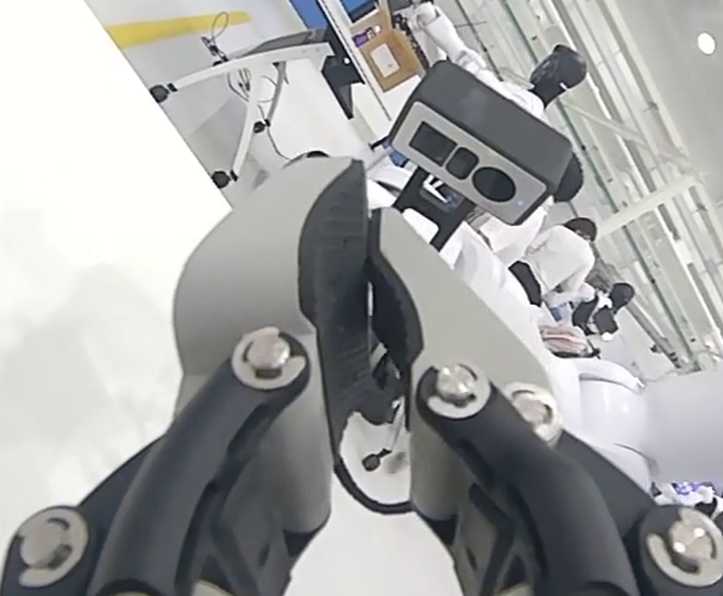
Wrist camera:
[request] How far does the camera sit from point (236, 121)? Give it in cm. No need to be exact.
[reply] 304
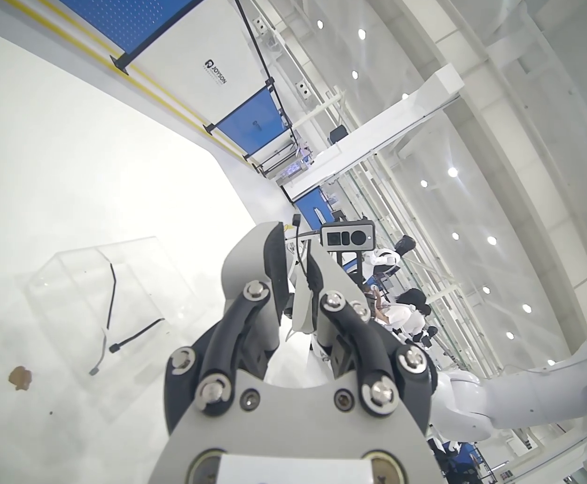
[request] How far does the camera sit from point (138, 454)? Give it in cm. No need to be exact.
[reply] 15
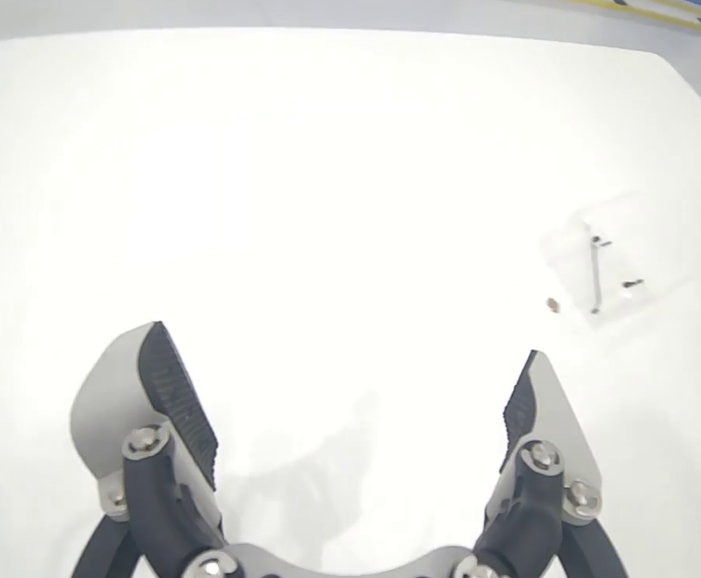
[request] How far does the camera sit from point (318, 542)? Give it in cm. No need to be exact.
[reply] 18
